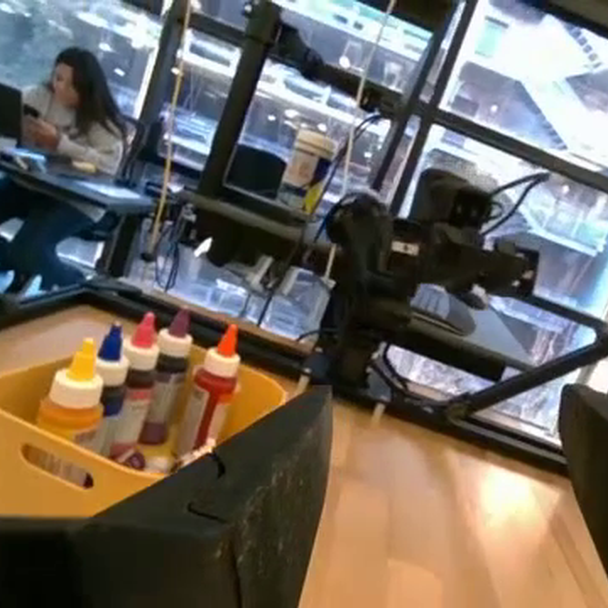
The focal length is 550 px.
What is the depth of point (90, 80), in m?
2.467
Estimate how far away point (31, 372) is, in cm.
35.9
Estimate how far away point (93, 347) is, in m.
0.334
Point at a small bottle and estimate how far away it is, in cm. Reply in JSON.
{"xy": [174, 340], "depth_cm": 44.9}
